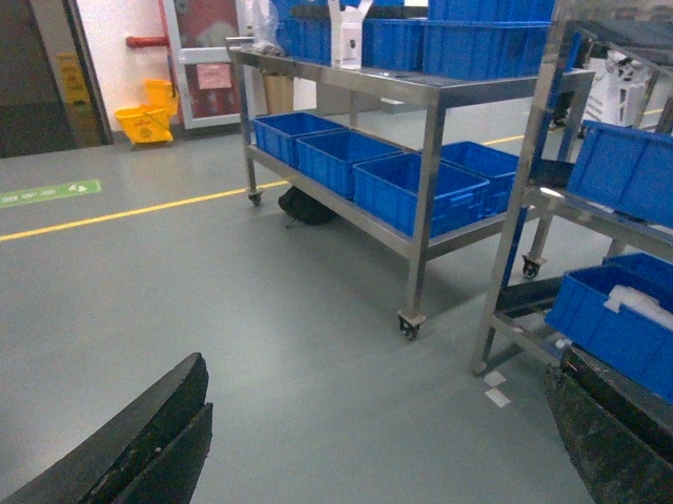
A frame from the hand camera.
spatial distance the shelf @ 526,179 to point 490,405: 0.72 metres
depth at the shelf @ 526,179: 1.07 metres
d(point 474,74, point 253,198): 1.63 metres
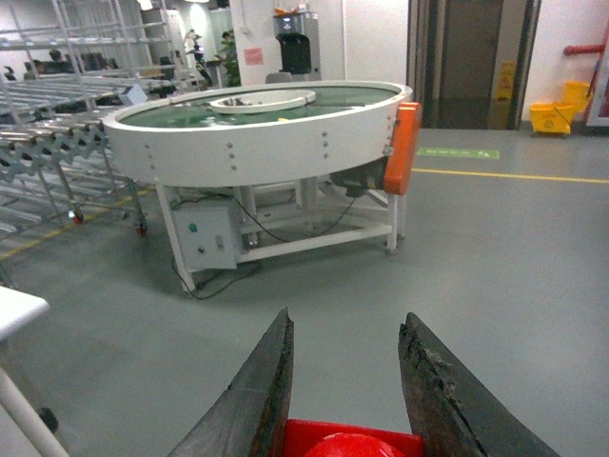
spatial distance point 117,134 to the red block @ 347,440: 1.88 metres
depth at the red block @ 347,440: 0.08 metres
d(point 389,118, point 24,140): 1.82 metres
